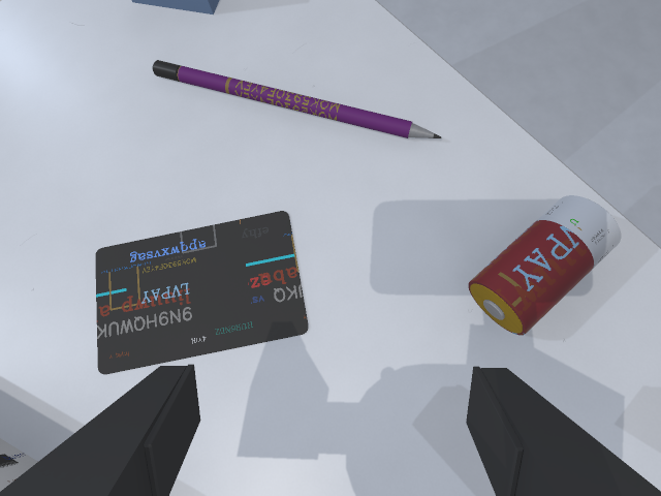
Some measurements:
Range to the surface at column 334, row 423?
16.0 centimeters
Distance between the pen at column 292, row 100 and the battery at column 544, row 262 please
12.6 centimeters
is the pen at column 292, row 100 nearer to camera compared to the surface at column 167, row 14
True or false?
True
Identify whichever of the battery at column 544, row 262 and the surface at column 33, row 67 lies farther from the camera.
The surface at column 33, row 67
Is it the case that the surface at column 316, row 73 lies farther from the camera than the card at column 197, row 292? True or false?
True
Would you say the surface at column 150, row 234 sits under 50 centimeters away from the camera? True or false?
True
